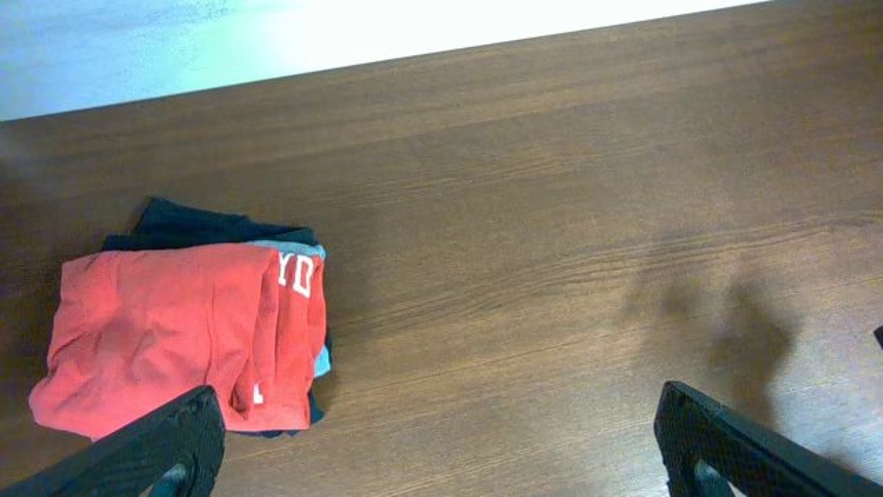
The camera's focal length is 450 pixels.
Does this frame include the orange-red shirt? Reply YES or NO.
YES
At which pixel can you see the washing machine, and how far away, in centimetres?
The camera can't see the washing machine from here.
